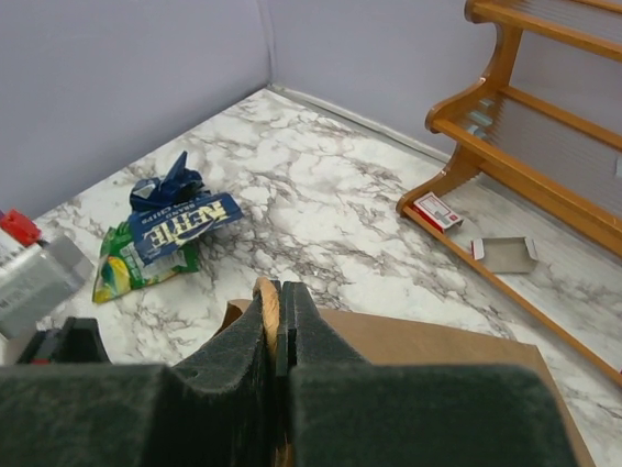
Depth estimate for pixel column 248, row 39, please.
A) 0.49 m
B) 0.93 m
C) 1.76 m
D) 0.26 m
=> B) 0.93 m
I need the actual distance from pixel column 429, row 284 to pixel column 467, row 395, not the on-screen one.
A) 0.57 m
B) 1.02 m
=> A) 0.57 m
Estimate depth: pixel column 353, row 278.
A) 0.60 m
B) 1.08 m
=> A) 0.60 m
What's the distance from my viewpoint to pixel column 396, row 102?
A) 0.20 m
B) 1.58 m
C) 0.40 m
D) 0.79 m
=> D) 0.79 m
